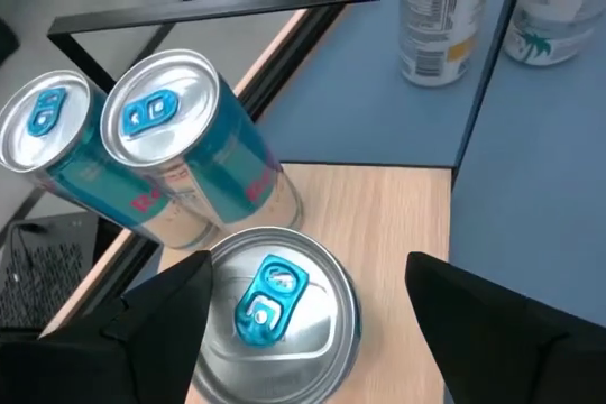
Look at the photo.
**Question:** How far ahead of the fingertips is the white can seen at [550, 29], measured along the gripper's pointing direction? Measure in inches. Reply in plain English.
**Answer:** To be level with the white can seen at [550, 29], the gripper must still advance 7.0 in.

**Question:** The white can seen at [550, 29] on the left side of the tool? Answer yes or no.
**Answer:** No

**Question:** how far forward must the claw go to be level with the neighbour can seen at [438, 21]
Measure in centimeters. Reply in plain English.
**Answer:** The forward offset of the neighbour can seen at [438, 21] from the gripper's fingertips along the approach axis is 17.0 cm.

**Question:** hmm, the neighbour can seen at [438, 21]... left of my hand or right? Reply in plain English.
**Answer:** To bring the tool in line with the neighbour can seen at [438, 21], nudge it right.

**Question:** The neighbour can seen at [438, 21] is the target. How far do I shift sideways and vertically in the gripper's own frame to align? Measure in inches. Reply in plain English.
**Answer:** To line the gripper up with the neighbour can seen at [438, 21] in its own frame, it should move 3.8 in right and 3.5 in up.

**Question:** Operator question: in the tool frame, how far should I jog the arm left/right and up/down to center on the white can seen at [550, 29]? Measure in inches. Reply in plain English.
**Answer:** The sideways and vertical offset from the gripper's axis to the white can seen at [550, 29] is 7.0 in right and 3.3 in up.

